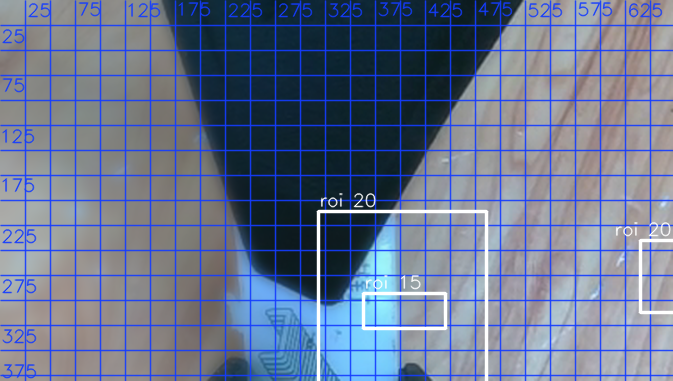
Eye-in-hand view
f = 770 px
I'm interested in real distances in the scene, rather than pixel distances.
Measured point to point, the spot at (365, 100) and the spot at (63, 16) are 13.5 cm apart.
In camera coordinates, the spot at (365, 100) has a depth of 8.8 cm.
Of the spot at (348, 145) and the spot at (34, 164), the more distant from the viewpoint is the spot at (34, 164).
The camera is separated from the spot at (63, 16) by 19.7 cm.
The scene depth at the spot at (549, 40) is 19.6 cm.
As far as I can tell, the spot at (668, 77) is 19.3 cm from the camera.
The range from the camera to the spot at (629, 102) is 19.1 cm.
